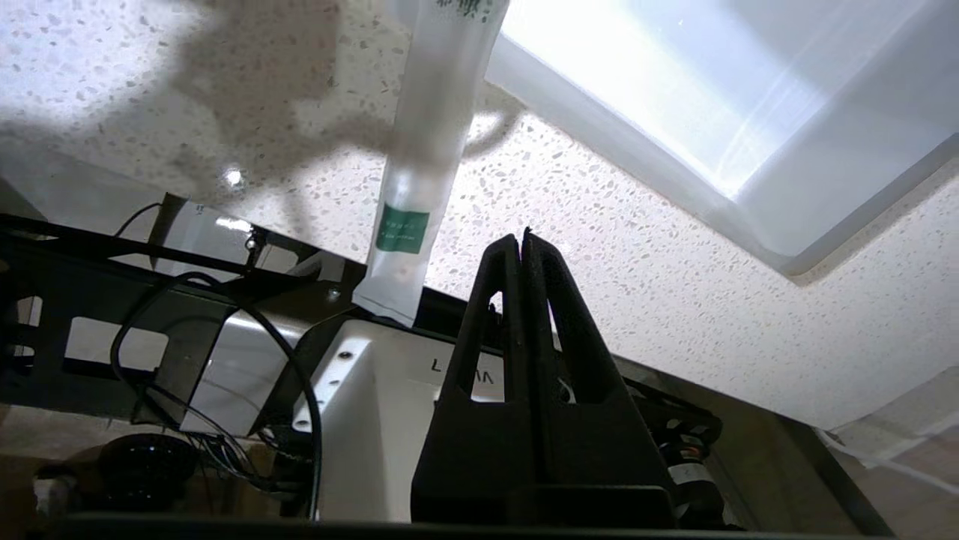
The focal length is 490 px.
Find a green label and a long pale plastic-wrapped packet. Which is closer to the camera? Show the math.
Green label: pixel (401, 233), depth ≈ 26.7 cm
Long pale plastic-wrapped packet: pixel (458, 25), depth ≈ 20.3 cm
Compare the depths: 20.3 < 26.7
Answer: long pale plastic-wrapped packet
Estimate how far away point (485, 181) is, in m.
0.27
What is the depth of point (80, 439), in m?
1.60
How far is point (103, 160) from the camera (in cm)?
22.7
